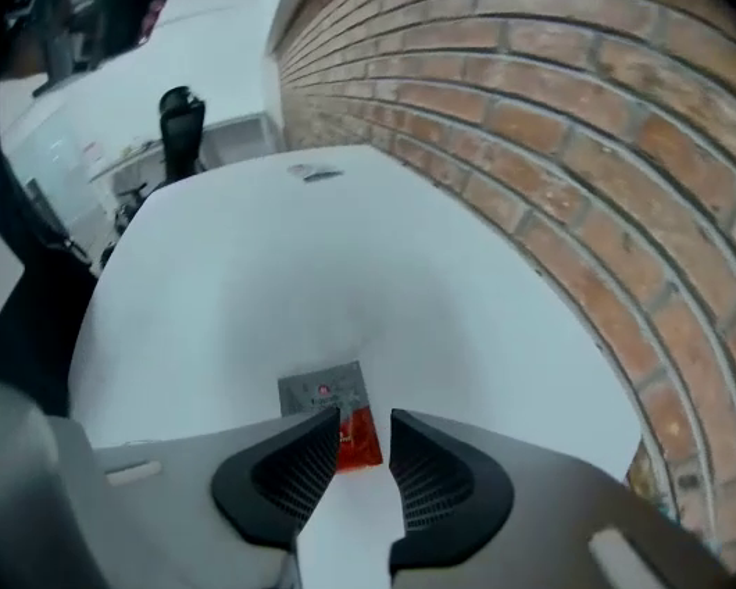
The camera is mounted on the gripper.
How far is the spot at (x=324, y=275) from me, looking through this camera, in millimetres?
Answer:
209 mm.
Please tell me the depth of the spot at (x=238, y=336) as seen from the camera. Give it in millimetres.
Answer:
161 mm.
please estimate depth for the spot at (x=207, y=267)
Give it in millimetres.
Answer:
209 mm.
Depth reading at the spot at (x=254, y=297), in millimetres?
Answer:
187 mm.
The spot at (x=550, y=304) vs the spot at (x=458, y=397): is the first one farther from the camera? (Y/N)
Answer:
Y.
